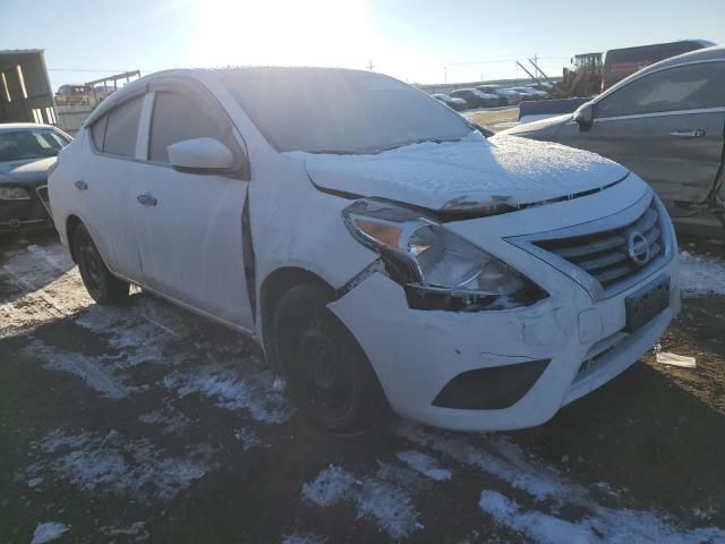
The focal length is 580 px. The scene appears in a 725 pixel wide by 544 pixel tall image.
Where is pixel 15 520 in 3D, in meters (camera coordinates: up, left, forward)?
(-0.97, 1.35, 2.24)

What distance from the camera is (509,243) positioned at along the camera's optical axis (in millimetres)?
2010

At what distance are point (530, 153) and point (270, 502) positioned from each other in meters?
1.98

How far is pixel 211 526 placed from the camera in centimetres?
213

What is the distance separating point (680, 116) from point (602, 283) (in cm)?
333

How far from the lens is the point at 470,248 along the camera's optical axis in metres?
2.03

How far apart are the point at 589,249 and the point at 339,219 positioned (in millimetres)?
946

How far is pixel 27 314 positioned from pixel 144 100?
2.23 meters

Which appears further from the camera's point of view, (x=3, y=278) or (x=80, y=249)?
(x=3, y=278)

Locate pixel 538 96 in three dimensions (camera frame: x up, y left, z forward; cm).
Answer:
(1080, -1087, 3550)

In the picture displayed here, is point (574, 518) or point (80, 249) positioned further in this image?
point (80, 249)

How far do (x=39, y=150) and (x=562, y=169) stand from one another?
319 inches

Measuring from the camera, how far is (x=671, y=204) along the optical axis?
15.4ft

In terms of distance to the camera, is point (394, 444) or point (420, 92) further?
point (420, 92)

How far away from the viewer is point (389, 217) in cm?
211

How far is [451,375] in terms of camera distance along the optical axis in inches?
79.7

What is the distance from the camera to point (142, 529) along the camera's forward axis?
7.02 feet

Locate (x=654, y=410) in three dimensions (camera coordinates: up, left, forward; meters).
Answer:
(-0.63, -1.33, 2.62)

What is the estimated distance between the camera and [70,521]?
7.25 ft

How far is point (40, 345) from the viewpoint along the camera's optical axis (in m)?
3.98

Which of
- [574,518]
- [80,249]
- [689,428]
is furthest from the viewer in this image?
[80,249]

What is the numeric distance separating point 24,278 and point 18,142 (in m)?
3.48

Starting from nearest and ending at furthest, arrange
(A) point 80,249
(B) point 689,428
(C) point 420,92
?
(B) point 689,428 → (C) point 420,92 → (A) point 80,249
